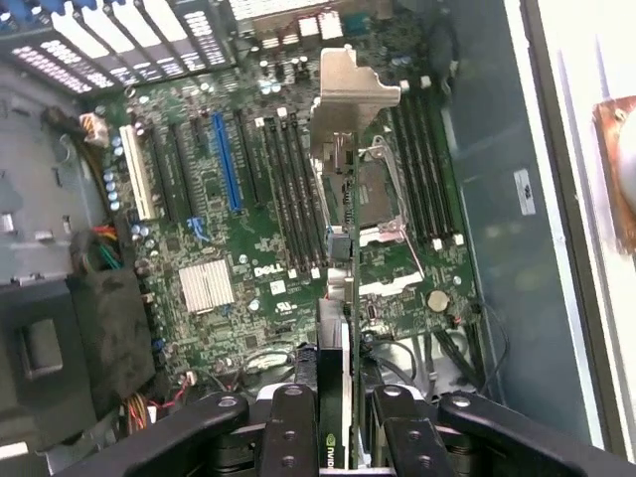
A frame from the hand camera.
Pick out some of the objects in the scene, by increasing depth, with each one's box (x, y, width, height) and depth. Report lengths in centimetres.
- blue expansion slot: [211, 112, 31, 100]; 35.8 cm
- silver heatsink: [179, 259, 56, 54]; 36.1 cm
- black RAM slot: [234, 110, 28, 97]; 36.3 cm
- black RAM slot: [148, 127, 31, 95]; 36.4 cm
- black RAM slot: [168, 123, 35, 95]; 36.6 cm
- black RAM slot: [403, 93, 48, 144]; 36.6 cm
- black RAM slot: [266, 119, 45, 152]; 36.6 cm
- black RAM slot: [281, 121, 41, 143]; 36.7 cm
- green motherboard: [95, 17, 383, 358]; 36.7 cm
- black RAM slot: [260, 124, 40, 144]; 36.7 cm
- black RAM slot: [290, 113, 37, 153]; 36.7 cm
- black RAM slot: [418, 90, 39, 145]; 36.7 cm
- black RAM slot: [400, 97, 41, 141]; 36.8 cm
- black RAM slot: [391, 107, 39, 132]; 36.9 cm
- copper heatsink: [594, 96, 42, 156]; 39.0 cm

